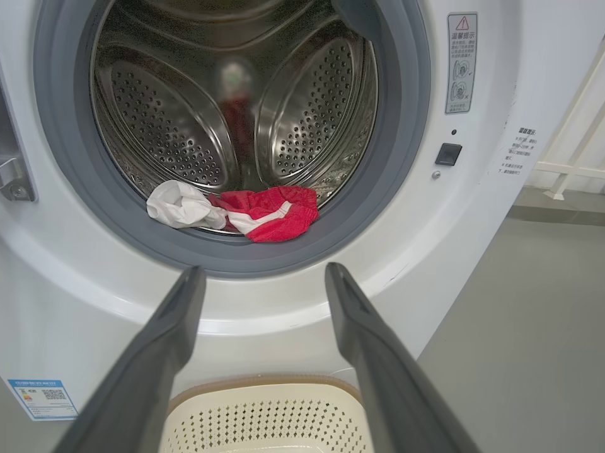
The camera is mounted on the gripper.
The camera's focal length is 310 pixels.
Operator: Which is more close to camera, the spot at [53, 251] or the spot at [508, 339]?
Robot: The spot at [53, 251].
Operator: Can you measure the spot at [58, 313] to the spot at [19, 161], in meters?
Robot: 0.168m.
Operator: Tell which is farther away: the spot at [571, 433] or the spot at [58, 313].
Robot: The spot at [571, 433].
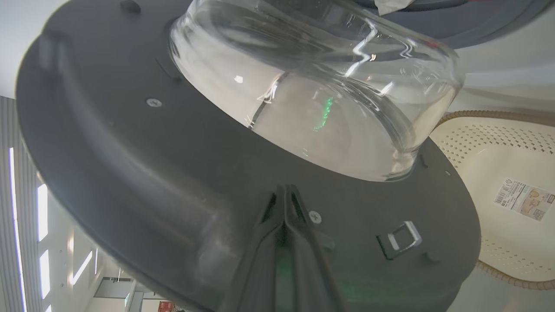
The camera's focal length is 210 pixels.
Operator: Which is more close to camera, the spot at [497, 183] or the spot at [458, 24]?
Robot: The spot at [458, 24].
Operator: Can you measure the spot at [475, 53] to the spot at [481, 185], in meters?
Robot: 0.250m.
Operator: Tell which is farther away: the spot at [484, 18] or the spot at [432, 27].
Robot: The spot at [432, 27].
